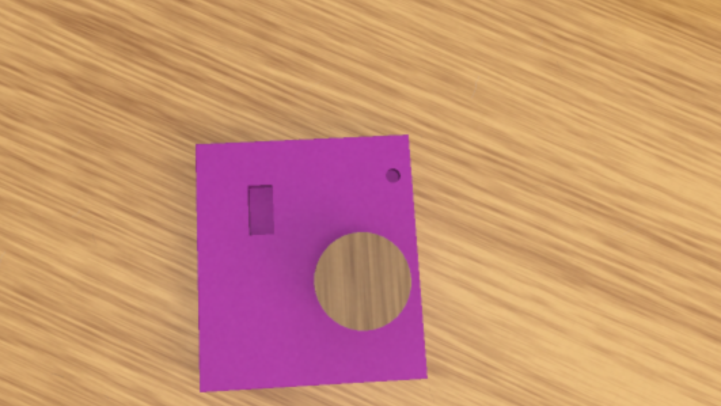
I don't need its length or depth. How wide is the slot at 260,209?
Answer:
about 0.5 inches
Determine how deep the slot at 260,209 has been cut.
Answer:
about 0.4 inches
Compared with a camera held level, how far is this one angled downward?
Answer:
about 82 deg
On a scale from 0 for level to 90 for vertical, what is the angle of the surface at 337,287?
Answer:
about 0 deg
